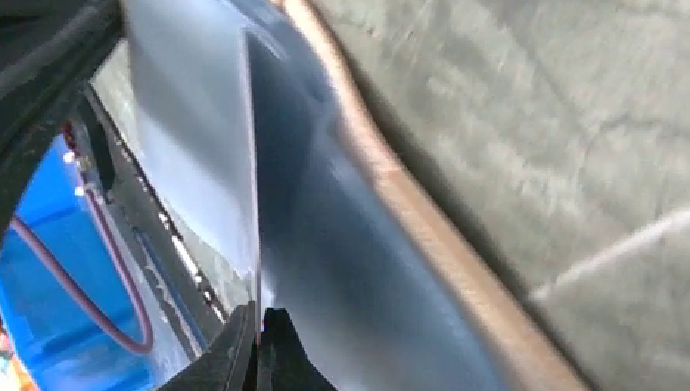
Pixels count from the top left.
Which one's further back, pixel column 120, row 157 or pixel column 376, row 50?
pixel column 120, row 157
Work out how far pixel column 400, row 118 is from the camera's viewpoint. Use millimeters.
106
Could you estimate how far pixel column 633, row 152 is from the camera? Use millimeters.
72
